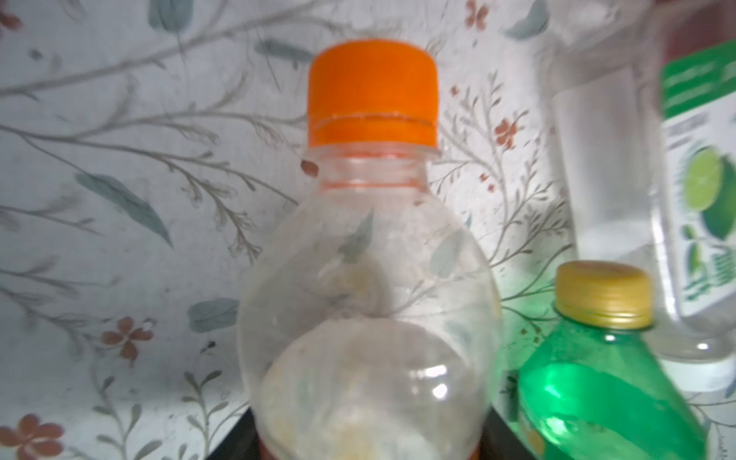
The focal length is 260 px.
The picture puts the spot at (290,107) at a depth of 10.1 cm.
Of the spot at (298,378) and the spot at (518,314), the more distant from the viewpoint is the spot at (518,314).
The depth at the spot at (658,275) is 10.6 cm.
